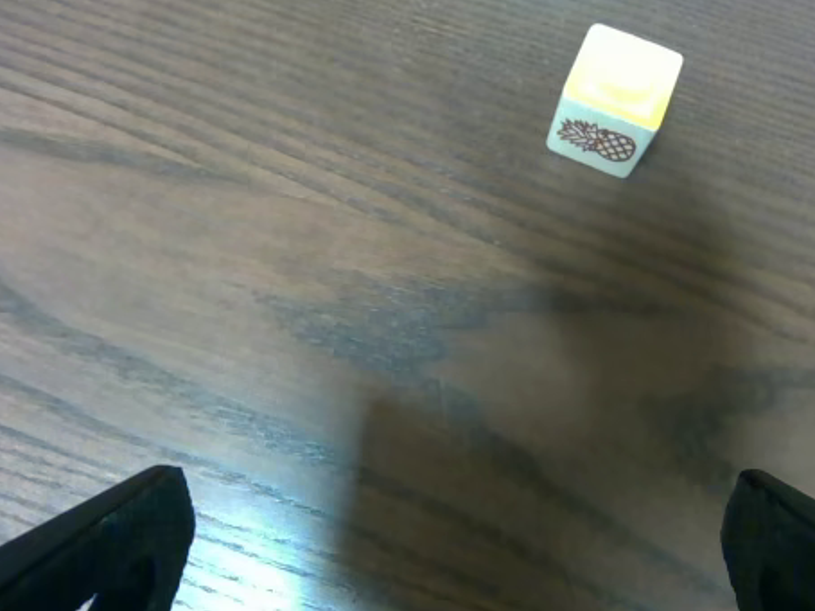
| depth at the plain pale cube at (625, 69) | 17.1 centimetres. |
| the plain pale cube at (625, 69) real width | 3.0 centimetres. |
